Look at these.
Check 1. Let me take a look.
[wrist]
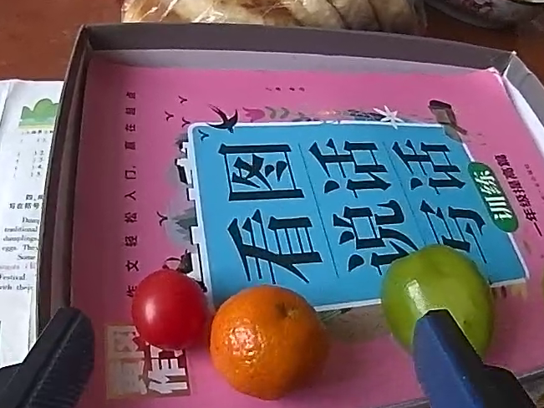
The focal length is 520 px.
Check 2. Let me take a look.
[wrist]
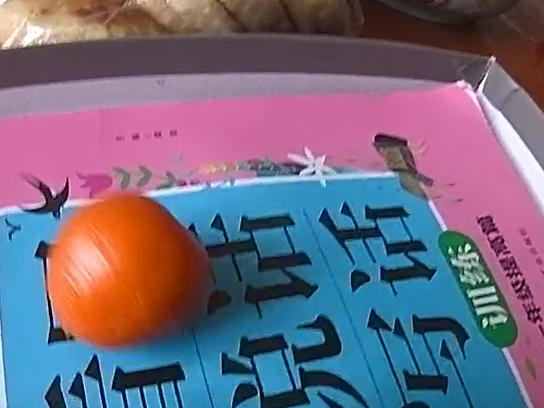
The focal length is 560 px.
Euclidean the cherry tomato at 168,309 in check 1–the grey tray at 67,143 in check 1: 0.11 m.
